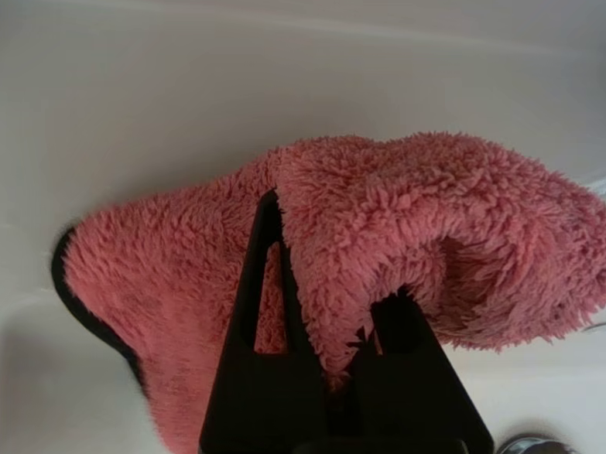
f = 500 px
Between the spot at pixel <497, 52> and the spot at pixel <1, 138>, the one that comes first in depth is the spot at pixel <1, 138>.
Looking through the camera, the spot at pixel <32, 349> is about 20.9 cm away.
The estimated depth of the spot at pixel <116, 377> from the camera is 22.8 cm.
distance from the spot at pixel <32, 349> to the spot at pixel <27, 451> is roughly 4.4 cm
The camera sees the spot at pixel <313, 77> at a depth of 24.1 cm.
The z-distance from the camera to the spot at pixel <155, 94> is 22.1 cm.
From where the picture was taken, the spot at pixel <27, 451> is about 20.7 cm away.
